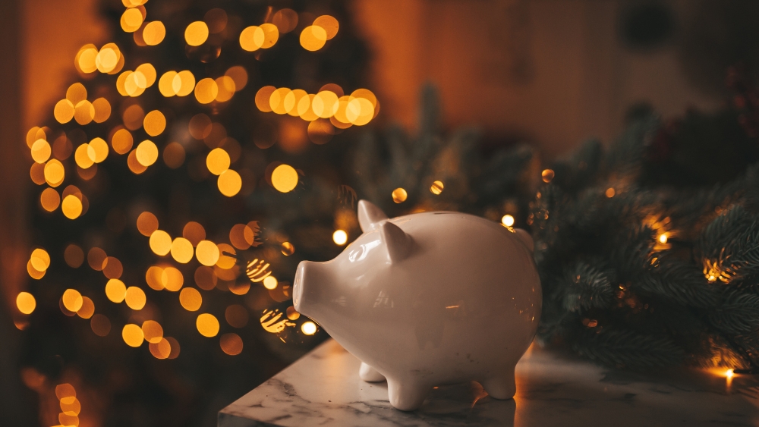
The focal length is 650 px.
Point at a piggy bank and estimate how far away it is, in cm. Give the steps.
Location: (427, 300)
Endpoints: (293, 289), (539, 312)
Apparent size = sqrt((539 - 293)^2 + (312 - 289)^2) = 247 px
Physical size: about 15.5 cm
Distance = focal length * physical size / apparent size = 650 * 15.5 / 247 = 40.8 cm
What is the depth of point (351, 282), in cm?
40.7
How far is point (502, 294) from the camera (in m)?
0.41
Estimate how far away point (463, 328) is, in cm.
40.0
